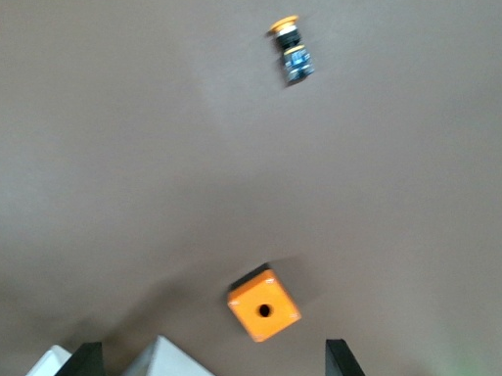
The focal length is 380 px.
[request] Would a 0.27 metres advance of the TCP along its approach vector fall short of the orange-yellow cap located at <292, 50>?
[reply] yes
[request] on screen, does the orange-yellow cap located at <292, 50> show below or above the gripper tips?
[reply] The orange-yellow cap located at <292, 50> appears above the gripper tips in the shot.
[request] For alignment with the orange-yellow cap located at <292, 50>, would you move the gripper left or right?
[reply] Should be right.
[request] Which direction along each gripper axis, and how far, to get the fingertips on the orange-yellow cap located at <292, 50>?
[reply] You'd move 0.083 metres to the right, 0.227 metres up and 0.351 metres forward.
